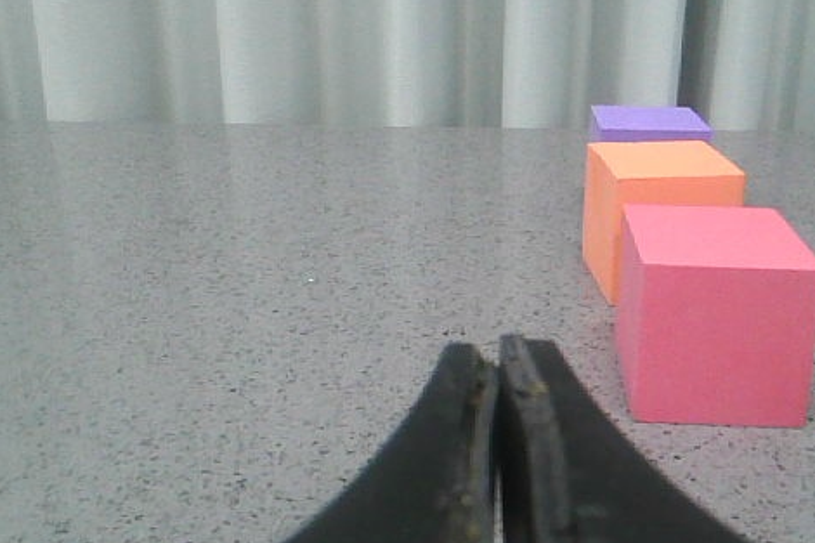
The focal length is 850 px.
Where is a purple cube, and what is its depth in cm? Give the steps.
Pixel: (616, 122)
Edge pixels: (592, 124), (706, 124)
Apparent size = 706 - 592 = 114 px
True size ≈ 6.4 cm
Distance = focal length × true size / apparent size = 850 × 6.4 / 114 = 47.7 cm
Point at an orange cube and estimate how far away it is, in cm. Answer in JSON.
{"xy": [626, 172], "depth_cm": 38.0}
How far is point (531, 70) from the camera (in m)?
0.684
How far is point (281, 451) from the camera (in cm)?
28.4
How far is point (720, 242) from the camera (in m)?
0.304
